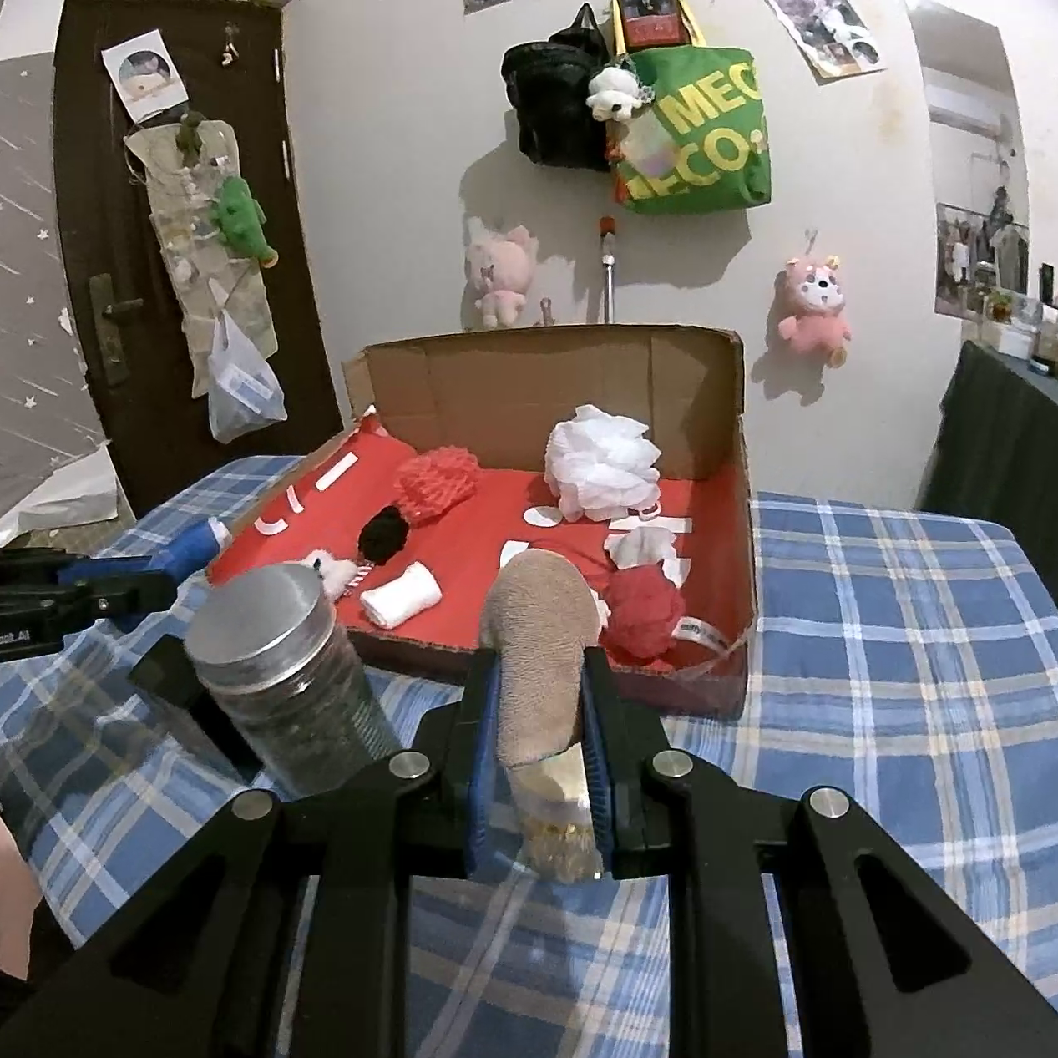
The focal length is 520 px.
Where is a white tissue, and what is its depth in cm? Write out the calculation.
Location: (597, 458)
Opposite edges: (545, 462), (654, 462)
Apparent size = 654 - 545 = 109 px
Real size: about 8.6 cm
Distance = focal length * real size / apparent size = 520 * 8.6 / 109 = 41.0 cm
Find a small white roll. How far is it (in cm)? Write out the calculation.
Location: (388, 604)
Opposite edges: (367, 617), (433, 578)
Apparent size = sqrt((433 - 367)^2 + (617 - 578)^2) = 77 px
Real size: about 5.1 cm
Distance = focal length * real size / apparent size = 520 * 5.1 / 77 = 34.4 cm
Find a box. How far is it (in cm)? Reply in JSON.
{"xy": [490, 393], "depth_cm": 46.4}
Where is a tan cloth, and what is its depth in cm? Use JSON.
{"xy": [541, 620], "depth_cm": 11.5}
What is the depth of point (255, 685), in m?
0.14
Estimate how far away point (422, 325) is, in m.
1.38
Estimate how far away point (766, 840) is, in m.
0.06
